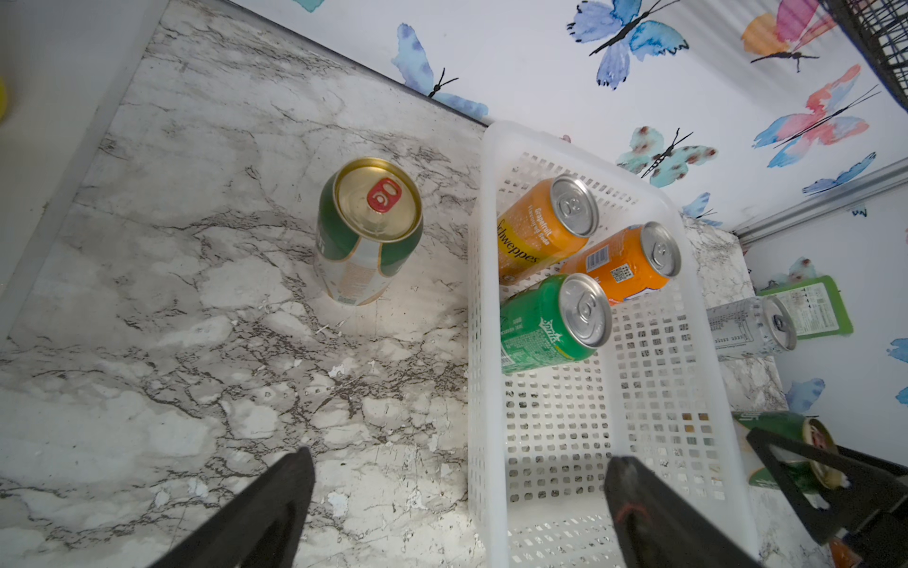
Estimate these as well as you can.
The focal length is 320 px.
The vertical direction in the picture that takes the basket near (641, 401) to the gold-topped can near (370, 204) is up.
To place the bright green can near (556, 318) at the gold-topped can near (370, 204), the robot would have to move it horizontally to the left in the image.
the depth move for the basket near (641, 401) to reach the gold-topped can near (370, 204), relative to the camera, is closer
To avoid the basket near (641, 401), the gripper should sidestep left.
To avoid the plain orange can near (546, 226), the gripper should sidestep left.
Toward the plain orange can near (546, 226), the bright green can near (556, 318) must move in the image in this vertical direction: up.
